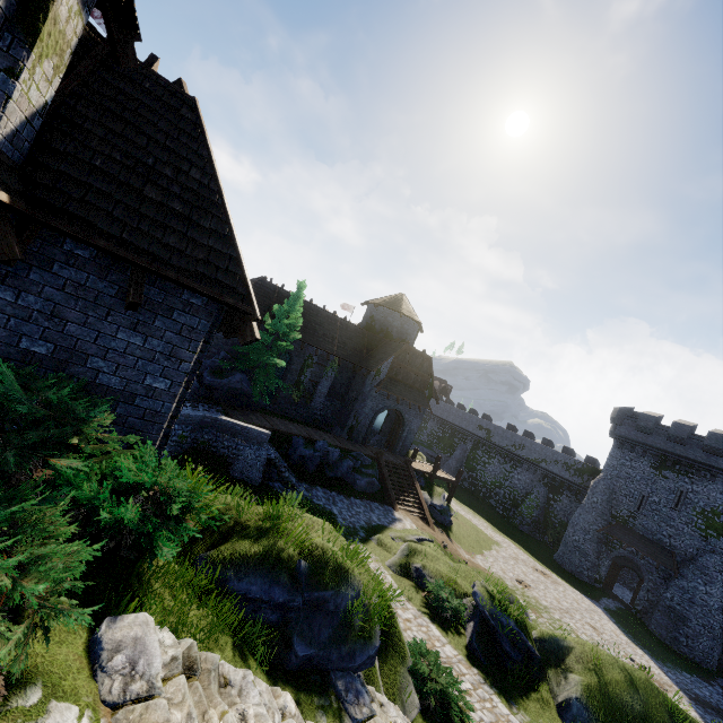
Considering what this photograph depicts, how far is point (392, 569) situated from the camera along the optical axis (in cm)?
1580

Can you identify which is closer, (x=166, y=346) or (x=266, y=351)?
(x=166, y=346)

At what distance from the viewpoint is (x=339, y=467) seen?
24.0m

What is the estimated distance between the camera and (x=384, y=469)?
26500 millimetres

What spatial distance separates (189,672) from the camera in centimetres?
371

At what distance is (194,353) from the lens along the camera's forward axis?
20.0 ft

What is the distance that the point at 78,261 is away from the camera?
513 centimetres

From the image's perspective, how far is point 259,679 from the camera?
484cm

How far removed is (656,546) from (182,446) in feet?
126

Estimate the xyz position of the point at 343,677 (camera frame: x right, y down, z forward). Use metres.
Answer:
(-0.31, 5.51, 6.30)

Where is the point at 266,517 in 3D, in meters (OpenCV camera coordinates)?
(-2.06, 3.38, 7.80)

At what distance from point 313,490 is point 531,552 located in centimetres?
2627

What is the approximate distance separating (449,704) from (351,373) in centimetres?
2362

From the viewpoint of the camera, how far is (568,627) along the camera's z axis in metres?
22.7

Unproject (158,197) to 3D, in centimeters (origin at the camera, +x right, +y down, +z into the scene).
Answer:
(-310, -251, 553)

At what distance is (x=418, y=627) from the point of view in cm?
1238

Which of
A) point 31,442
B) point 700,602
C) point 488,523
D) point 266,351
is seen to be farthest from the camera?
point 488,523

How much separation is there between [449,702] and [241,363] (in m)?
20.0

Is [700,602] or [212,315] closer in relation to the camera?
[212,315]

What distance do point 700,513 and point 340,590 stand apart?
1472 inches

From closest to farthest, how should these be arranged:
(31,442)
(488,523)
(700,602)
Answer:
(31,442) < (700,602) < (488,523)

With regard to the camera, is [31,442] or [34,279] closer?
[31,442]

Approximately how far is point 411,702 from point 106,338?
10.0m
